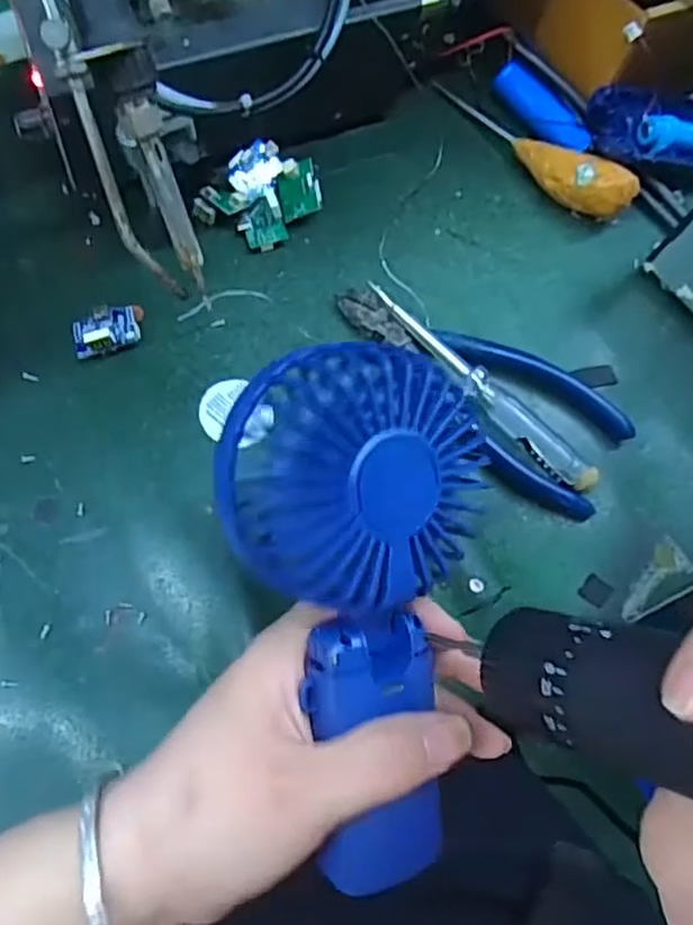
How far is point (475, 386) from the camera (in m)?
0.333
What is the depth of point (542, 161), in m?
0.367
